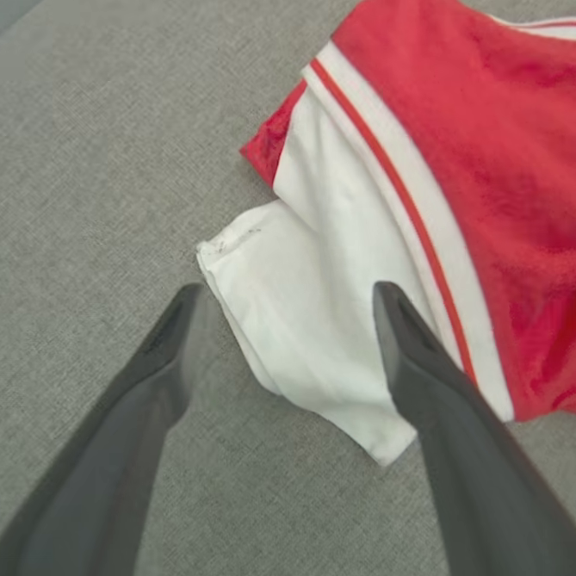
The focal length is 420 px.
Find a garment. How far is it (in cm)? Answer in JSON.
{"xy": [554, 170], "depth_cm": 13.7}
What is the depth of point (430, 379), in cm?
7.6
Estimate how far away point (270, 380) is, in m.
0.163
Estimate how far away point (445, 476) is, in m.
0.067
